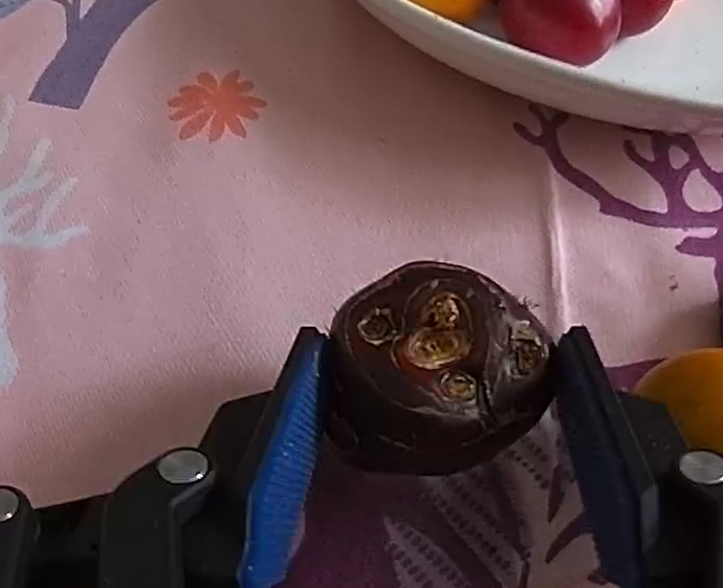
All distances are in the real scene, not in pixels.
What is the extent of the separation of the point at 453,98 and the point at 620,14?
72mm

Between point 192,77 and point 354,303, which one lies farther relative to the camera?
point 192,77

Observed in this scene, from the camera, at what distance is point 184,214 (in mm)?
176

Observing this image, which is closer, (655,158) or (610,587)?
(610,587)

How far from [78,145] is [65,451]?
0.101 metres

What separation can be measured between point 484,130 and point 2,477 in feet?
0.561

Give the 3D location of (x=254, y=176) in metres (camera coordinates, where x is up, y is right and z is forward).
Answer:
(0.033, -0.032, 0.185)

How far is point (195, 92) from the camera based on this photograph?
20.5 cm

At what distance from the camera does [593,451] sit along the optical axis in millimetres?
89

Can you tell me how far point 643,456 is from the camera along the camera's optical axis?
0.078 m

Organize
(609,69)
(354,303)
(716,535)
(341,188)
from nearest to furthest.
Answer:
(716,535), (354,303), (341,188), (609,69)

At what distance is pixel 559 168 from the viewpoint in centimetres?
18.9

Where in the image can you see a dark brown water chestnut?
[440,378]

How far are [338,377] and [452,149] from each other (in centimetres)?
10.3

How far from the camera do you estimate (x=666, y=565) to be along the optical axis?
0.064 m

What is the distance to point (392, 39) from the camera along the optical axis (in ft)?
0.733

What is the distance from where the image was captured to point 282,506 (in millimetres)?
85

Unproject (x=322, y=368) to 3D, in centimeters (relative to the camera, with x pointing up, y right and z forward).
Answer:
(-1.3, -0.7, 11.6)
